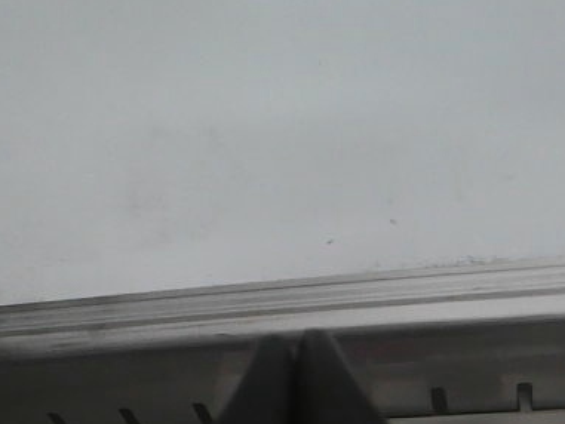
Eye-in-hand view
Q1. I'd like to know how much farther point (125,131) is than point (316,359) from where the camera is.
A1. 6.3 in.

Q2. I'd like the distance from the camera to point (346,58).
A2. 9.8 in.

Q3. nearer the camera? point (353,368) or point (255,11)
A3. Point (255,11).

